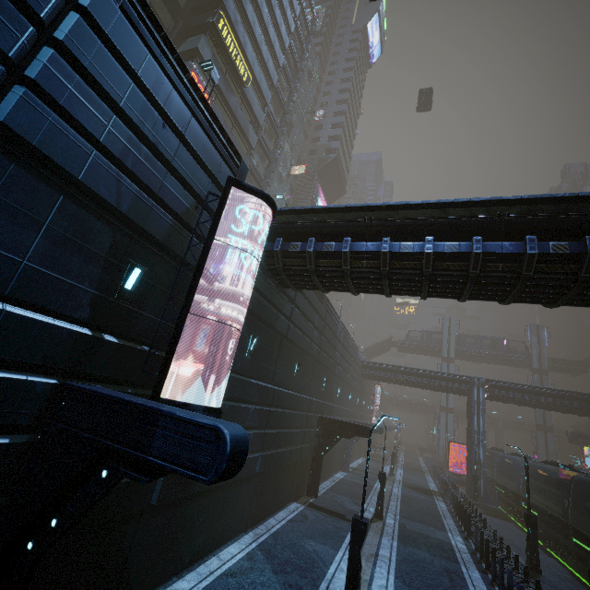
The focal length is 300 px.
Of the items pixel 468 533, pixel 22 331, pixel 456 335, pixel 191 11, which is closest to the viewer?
pixel 22 331

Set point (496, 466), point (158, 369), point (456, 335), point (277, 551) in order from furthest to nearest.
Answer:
point (456, 335), point (496, 466), point (277, 551), point (158, 369)

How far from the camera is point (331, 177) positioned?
52.7m

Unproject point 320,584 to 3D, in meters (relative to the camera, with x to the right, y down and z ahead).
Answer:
(0.85, 9.67, 9.84)

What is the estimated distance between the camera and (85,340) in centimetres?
561

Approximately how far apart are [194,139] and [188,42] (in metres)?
20.4

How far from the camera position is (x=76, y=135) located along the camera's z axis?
5.25 meters

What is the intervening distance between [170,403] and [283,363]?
8.51 m

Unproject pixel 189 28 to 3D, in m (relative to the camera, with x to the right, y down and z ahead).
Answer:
(-8.08, -20.44, 22.59)

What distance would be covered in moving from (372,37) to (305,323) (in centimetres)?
7763

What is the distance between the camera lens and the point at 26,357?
4770 mm

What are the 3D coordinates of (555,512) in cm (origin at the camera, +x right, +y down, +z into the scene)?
(1737, 1448, 1967)

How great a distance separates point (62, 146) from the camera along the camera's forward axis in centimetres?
505

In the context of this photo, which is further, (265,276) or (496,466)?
(496,466)

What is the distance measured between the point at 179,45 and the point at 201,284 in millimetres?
23127

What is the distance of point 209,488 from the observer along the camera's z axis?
9648 mm

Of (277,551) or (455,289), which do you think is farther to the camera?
(277,551)

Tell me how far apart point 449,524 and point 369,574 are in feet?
41.1

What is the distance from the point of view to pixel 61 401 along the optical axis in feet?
17.0

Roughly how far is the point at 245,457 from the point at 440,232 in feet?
28.4

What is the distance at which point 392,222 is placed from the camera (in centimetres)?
998

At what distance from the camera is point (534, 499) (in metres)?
23.5

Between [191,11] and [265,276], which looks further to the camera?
[191,11]
